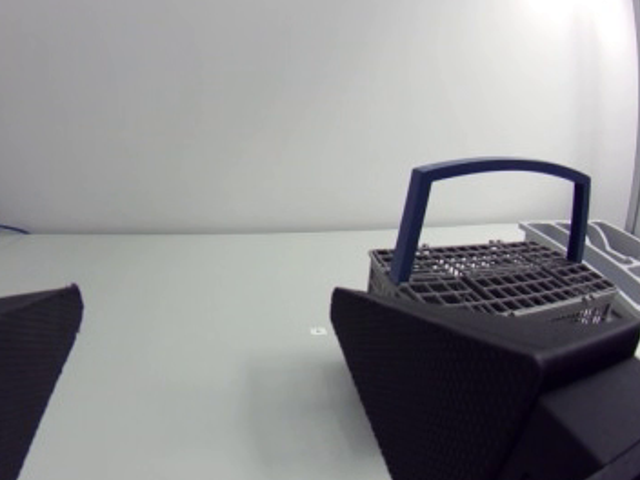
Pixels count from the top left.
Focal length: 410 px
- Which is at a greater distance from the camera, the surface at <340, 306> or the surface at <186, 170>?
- the surface at <186, 170>
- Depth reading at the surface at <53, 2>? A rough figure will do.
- 55 cm
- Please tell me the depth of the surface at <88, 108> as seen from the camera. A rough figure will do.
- 64 cm
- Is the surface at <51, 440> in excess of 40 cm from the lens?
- no
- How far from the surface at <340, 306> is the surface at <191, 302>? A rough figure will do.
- 43 cm
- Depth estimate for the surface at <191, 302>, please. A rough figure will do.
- 50 cm
